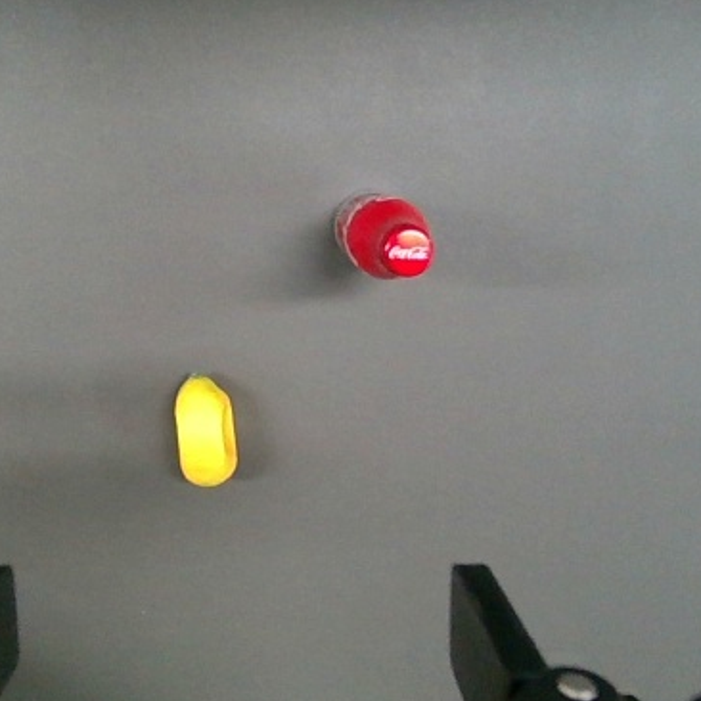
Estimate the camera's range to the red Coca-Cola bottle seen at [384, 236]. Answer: 458 mm
